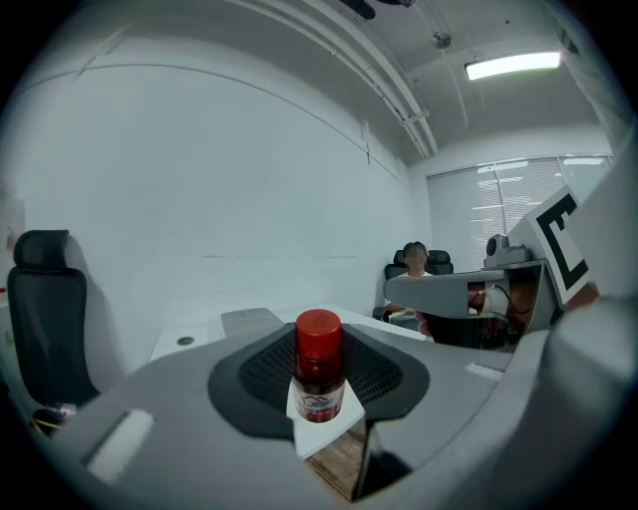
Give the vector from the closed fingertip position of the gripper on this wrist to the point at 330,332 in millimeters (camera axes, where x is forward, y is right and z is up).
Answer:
(-23, -1, 4)

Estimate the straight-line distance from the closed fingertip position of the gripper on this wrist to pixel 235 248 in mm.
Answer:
647

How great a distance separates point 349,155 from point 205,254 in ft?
4.229

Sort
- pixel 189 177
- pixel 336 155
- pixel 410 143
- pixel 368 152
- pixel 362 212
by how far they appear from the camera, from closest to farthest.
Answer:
pixel 189 177, pixel 336 155, pixel 362 212, pixel 368 152, pixel 410 143

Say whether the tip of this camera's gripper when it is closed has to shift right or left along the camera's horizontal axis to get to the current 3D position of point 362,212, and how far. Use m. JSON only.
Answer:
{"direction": "right", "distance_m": 0.368}

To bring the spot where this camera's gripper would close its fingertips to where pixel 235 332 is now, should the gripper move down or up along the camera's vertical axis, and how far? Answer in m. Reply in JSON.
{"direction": "down", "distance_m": 0.184}

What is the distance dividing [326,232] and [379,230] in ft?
2.393

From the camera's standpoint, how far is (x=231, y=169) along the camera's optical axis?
0.597m

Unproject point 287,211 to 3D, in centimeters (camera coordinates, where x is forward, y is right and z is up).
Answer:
(79.8, -17.2, 22.6)

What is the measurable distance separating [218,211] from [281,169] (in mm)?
415

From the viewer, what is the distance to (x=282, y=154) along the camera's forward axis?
0.768 meters

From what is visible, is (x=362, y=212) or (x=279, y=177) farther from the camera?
(x=362, y=212)

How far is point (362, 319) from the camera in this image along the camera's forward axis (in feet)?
2.282

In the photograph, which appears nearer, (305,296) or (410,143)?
(305,296)

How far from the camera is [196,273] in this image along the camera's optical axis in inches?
20.36

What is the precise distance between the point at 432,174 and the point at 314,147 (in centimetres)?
220.9

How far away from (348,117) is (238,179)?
4.656 feet

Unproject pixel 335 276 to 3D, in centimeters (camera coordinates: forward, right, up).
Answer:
(103.3, 11.4, -16.5)

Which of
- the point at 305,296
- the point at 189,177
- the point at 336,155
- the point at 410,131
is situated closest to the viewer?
the point at 189,177

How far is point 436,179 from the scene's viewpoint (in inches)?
76.43

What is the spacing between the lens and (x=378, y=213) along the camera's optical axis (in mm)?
1436

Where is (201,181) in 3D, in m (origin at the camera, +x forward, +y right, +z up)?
(0.517, -0.504, 0.307)

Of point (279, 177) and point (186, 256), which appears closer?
point (186, 256)

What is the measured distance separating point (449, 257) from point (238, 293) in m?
2.255

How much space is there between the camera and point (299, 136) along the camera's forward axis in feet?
2.754

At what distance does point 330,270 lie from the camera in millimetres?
1003

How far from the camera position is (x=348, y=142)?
3.832ft
